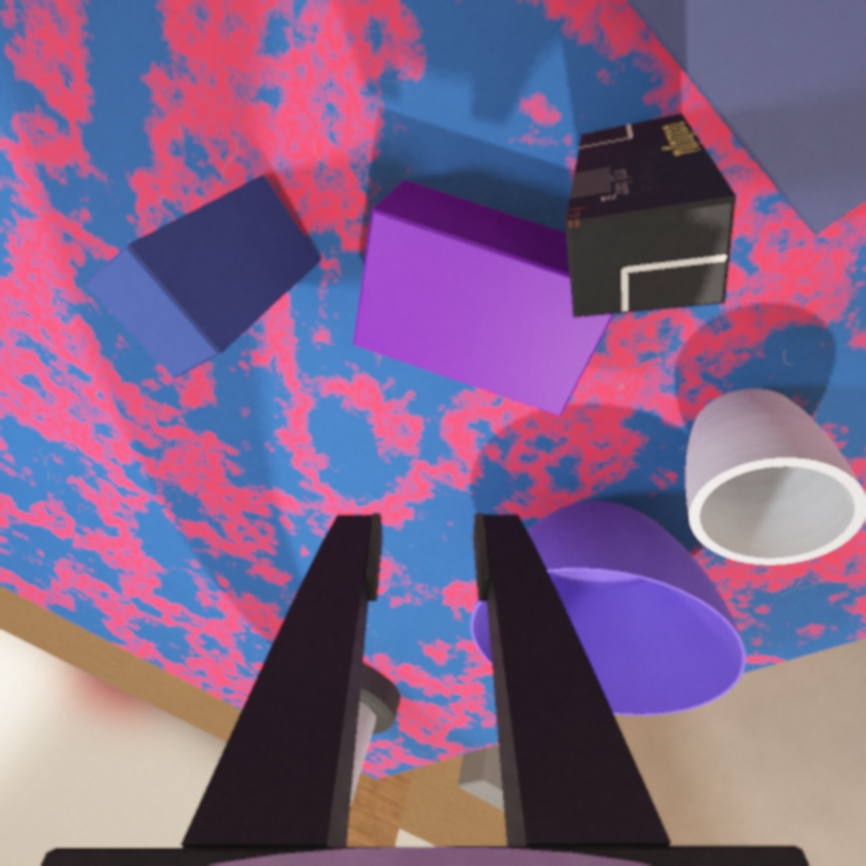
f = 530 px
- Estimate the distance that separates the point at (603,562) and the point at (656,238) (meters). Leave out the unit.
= 0.123
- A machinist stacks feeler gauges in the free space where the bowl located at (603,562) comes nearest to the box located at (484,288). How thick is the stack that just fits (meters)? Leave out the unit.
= 0.052
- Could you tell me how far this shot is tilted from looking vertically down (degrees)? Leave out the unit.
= 42
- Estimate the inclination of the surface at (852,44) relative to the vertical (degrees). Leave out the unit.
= 90
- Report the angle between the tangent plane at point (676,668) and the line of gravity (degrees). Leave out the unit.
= 17
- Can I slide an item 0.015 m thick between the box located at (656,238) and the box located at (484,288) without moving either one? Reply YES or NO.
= NO
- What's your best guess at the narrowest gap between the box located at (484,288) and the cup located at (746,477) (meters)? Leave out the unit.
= 0.046
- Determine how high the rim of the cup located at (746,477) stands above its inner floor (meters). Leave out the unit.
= 0.039
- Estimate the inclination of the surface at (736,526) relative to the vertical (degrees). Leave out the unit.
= 3
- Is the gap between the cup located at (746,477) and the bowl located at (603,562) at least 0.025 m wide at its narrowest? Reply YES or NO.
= NO
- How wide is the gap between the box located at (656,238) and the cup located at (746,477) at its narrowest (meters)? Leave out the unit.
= 0.069
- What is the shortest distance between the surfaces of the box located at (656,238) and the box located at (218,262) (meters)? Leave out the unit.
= 0.093
